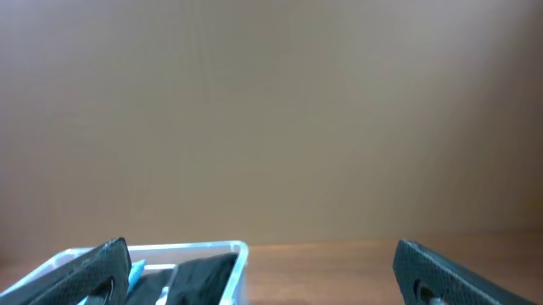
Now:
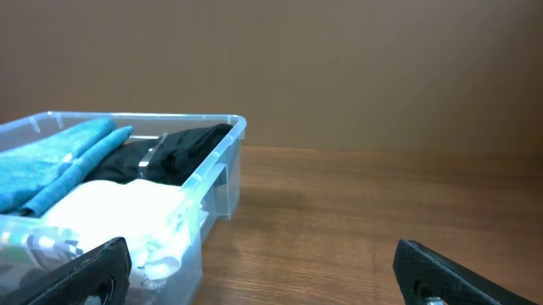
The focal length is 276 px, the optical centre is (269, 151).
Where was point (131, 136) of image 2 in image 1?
[145, 268]
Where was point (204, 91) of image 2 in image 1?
[206, 202]
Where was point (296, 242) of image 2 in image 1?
out of view
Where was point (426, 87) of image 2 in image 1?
[404, 180]
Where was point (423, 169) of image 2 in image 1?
hidden
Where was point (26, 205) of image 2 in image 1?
out of view
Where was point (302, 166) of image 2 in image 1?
[304, 268]
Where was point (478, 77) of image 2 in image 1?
[447, 167]
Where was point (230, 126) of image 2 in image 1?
[234, 256]
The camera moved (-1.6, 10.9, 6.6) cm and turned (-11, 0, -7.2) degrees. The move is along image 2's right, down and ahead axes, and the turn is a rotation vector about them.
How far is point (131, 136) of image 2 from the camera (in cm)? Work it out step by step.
Match in image 1: (145, 268)
Lens distortion: small
With the camera's turn undone = (145, 268) rotated by (11, 0, 7.2) degrees = (142, 194)
Disparity in y = 194 - 136 = 58 px
Pixels from centre = 194 - 151 = 43 px
Depth = (focal length * move down - pixels from centre * move ahead) / disparity = (276 * 10.9 - 43 * 6.6) / 58 = (3008.4 - 283.8) / 58 = 2724.6 / 58 = 47.0 cm
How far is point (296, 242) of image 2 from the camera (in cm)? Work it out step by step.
Match in image 1: out of view, so can't triangulate
Depth ~ 36.3 cm
